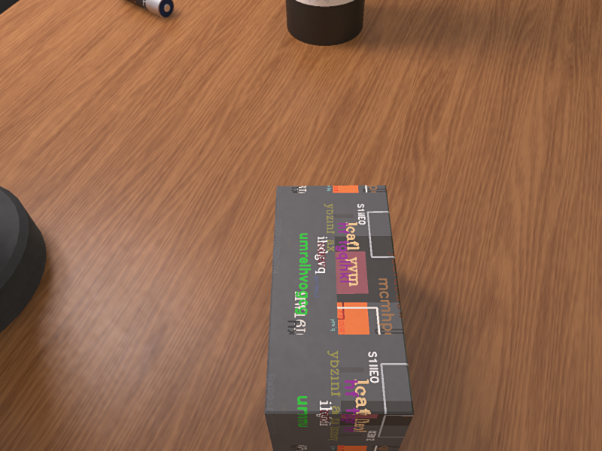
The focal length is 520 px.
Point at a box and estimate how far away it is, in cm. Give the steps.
Position in the image: (335, 324)
Edges: (269, 317), (402, 317)
Span in pixels = 402 - 269 = 133 px
True span ≈ 6.0 cm
Distance from the camera = focal length * true span / span in pixels = 520 * 6.0 / 133 = 23.5 cm
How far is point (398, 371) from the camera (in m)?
0.221
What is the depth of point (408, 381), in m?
0.219
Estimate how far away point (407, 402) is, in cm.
21.3
